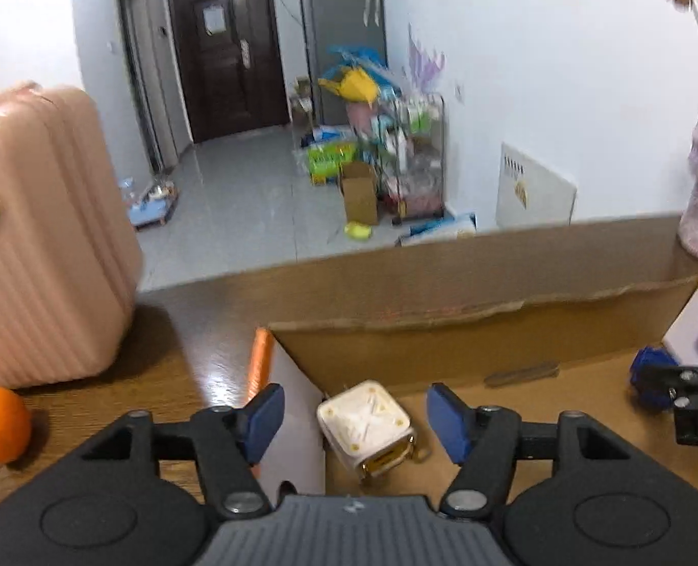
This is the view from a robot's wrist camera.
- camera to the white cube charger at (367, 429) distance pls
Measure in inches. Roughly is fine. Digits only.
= 7
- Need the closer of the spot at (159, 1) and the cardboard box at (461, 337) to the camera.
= cardboard box at (461, 337)
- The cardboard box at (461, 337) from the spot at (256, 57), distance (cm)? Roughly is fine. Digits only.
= 441
